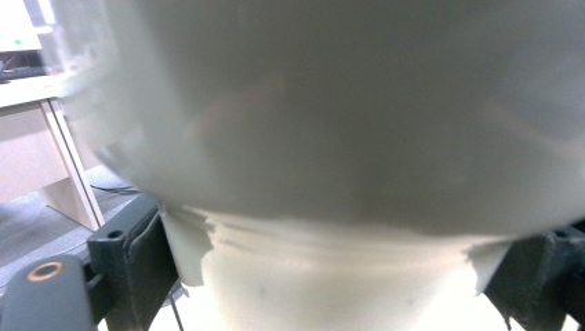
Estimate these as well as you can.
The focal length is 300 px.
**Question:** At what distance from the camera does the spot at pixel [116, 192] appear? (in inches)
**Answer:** About 72.7 inches from the camera.

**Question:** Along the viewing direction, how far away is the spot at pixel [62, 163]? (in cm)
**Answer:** The camera is 134.8 centimetres from the spot at pixel [62, 163].

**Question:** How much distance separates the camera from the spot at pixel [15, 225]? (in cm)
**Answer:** About 161.6 centimetres from the camera.

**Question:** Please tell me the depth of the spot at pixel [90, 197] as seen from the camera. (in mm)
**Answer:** Looks like 1471 millimetres.

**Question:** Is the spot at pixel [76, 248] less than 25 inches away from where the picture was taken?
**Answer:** nope

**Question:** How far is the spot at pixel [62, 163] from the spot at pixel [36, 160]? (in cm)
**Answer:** The distance is about 9.9 centimetres.

